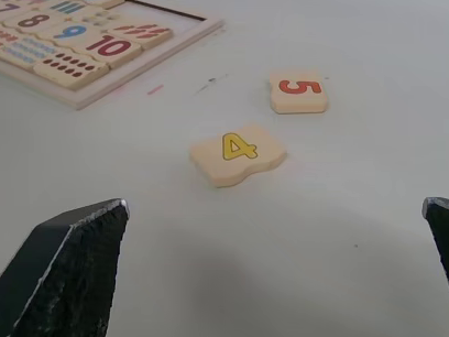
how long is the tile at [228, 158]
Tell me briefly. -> I'd say 3.8 cm.
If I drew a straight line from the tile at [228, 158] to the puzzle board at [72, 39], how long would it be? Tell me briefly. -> They're about 15.6 cm apart.
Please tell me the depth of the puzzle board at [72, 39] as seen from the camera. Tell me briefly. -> Close to 26.9 cm.
